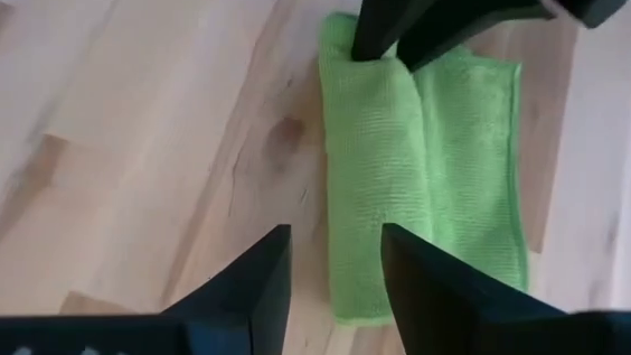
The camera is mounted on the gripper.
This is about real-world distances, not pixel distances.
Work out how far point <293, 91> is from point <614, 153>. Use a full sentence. The straight-line distance between point <293, 91> and point <614, 153> is 7.7 in.
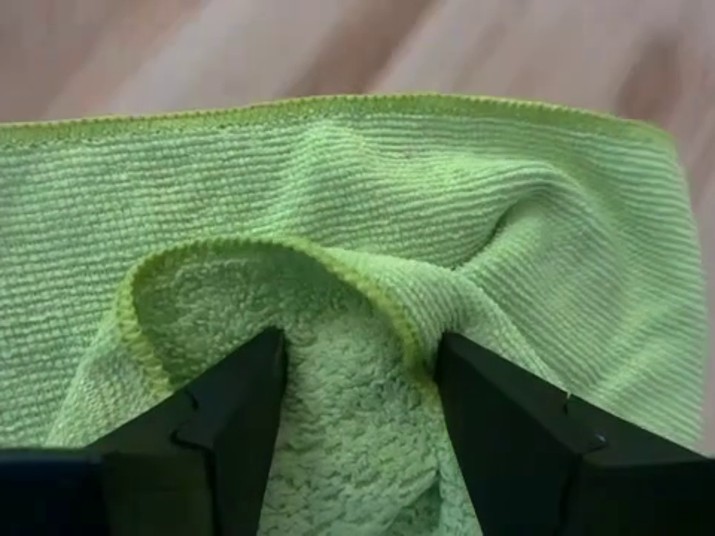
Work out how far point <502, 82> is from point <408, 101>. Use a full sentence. The straight-line distance between point <502, 82> and point <408, 101> is 1.2 in.
